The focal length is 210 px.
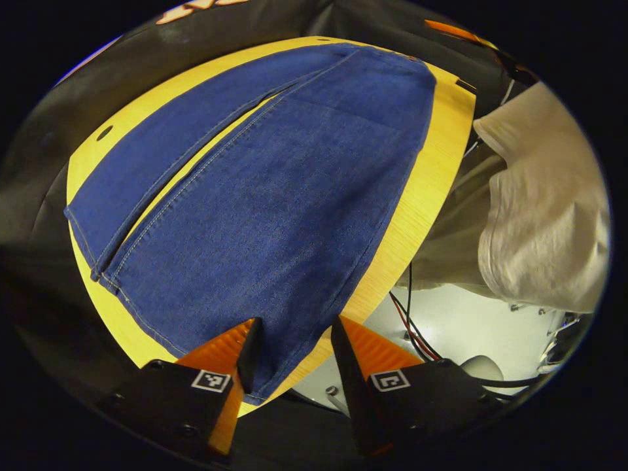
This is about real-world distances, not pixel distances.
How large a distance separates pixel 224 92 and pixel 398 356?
1.185ft

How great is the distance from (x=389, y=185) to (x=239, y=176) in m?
0.125

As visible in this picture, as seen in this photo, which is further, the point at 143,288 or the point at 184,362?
the point at 143,288

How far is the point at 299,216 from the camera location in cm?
15.5

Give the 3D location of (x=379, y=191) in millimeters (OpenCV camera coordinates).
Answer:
(53, -41, 161)

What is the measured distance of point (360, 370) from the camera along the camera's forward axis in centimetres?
7.3

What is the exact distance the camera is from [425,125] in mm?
192

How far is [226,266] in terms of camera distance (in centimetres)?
14.3

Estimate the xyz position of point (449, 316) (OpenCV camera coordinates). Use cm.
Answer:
(66.5, 43.2, 78.4)

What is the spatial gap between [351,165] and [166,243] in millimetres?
174

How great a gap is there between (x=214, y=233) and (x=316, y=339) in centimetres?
11.8

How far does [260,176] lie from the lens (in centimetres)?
16.2

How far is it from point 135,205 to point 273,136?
16.3cm

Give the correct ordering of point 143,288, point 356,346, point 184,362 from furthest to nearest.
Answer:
point 143,288
point 356,346
point 184,362

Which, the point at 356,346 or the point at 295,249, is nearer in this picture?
the point at 356,346

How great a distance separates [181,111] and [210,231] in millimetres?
221

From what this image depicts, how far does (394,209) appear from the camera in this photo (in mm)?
158

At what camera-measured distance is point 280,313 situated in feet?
0.450

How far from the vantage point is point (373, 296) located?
0.485ft

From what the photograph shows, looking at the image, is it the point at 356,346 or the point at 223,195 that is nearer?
the point at 356,346

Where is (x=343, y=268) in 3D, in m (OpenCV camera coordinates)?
(0.021, 0.027, 0.146)

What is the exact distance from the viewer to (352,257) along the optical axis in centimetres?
14.8

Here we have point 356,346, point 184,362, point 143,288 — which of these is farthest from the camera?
point 143,288
